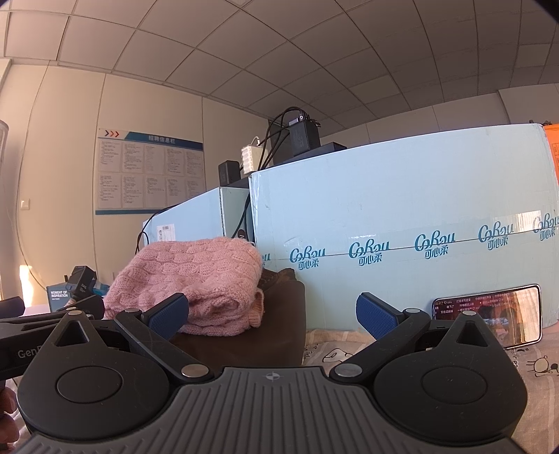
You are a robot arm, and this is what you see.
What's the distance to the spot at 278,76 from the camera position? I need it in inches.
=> 96.0
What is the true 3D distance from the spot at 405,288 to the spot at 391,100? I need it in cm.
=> 361.6
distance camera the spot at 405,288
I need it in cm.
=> 29.4
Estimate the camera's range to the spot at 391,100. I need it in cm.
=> 299.1
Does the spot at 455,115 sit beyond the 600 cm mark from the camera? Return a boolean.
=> False
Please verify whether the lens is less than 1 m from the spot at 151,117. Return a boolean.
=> False
